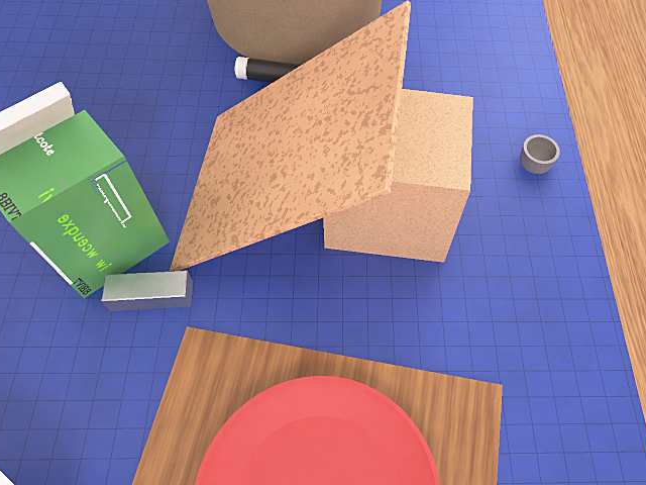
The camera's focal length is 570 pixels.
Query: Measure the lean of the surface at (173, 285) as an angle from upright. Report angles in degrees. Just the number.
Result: 90
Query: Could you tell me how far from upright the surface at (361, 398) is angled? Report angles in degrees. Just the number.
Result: 55
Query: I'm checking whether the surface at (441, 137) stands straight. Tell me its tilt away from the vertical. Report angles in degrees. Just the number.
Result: 90
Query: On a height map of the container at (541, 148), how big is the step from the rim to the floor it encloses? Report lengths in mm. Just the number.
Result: 12
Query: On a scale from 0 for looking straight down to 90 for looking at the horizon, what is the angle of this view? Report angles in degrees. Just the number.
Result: 29
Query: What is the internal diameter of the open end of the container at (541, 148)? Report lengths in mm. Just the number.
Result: 25
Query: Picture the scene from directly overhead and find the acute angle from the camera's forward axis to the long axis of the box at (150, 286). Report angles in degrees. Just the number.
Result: 90
